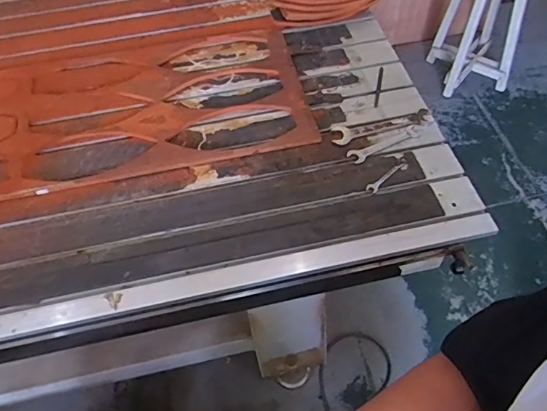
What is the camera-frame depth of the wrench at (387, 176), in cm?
104.6
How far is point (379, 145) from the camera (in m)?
1.095
